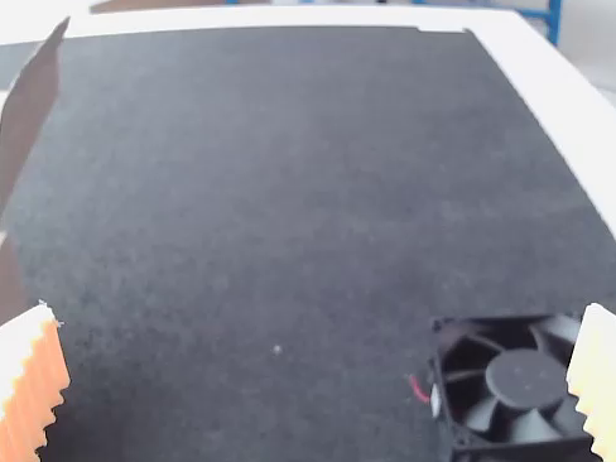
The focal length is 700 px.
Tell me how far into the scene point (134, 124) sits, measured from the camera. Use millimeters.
Approximately 655 mm.
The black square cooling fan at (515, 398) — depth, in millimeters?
306 mm or so.
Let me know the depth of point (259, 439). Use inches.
Maybe 13.0 in.
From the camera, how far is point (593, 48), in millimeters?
Looks like 3538 mm.
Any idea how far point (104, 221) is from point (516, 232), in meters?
Approximately 0.305 m.
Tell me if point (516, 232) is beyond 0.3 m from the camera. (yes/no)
yes
